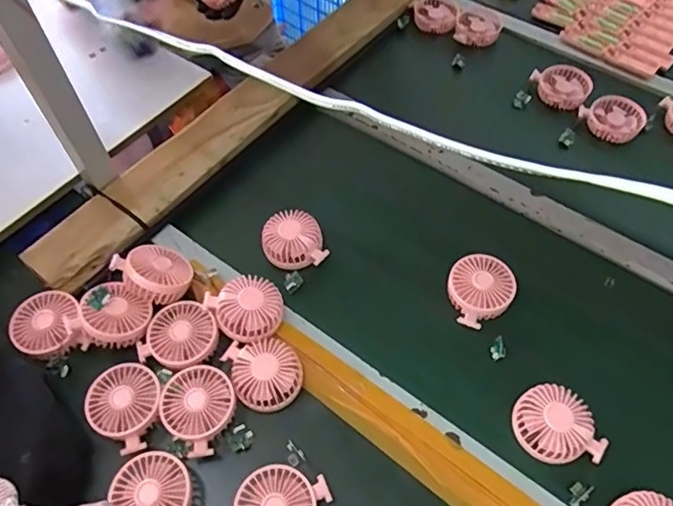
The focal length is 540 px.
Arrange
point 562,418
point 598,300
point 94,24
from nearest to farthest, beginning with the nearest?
1. point 562,418
2. point 598,300
3. point 94,24

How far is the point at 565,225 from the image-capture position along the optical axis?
849 millimetres

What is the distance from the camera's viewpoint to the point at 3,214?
44.17 inches

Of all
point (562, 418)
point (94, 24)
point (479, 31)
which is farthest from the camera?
point (479, 31)

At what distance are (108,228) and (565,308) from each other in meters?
0.693

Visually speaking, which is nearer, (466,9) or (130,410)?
(130,410)

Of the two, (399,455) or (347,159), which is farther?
(347,159)

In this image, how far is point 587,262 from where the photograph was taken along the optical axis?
0.814 m

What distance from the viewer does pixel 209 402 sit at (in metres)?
0.655

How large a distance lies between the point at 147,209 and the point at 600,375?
729mm

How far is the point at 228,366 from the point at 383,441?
22.4 cm

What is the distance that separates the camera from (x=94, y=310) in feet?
2.313

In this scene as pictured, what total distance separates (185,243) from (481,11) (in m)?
0.803

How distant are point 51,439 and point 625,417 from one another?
785mm

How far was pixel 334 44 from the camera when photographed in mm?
1058

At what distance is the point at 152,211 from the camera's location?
0.825m

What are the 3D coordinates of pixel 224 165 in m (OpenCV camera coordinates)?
(-0.192, -0.150, 0.917)

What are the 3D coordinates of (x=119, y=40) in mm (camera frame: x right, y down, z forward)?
(-419, -411, 1038)

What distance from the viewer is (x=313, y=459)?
653mm

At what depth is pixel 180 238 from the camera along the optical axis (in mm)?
854

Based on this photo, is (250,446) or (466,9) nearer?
(250,446)

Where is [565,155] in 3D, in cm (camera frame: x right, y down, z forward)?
(41.8, -17.8, 97.9)

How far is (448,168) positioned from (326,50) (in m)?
0.355
